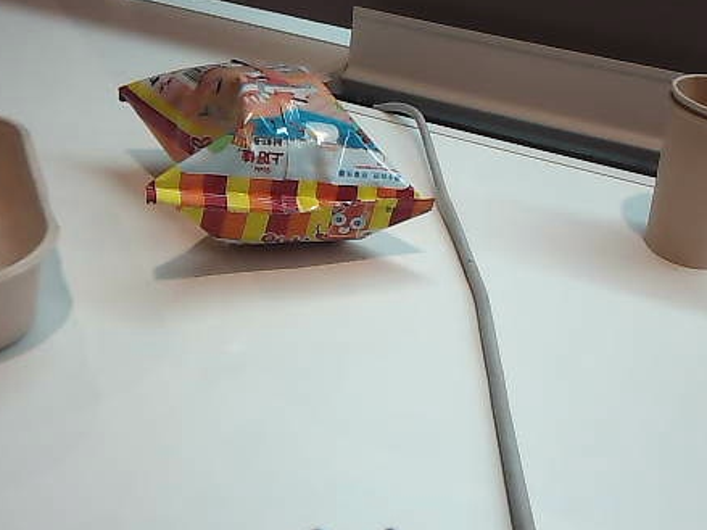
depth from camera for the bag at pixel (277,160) 37.2 cm.
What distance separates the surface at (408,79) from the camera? 68.0 cm.
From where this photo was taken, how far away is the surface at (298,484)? 28.3 cm.
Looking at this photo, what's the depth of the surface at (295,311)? 37.5 cm.
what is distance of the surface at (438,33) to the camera 65.2 cm.
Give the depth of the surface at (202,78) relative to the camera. 41.8 cm.
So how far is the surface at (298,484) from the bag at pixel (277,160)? 16.3 cm.
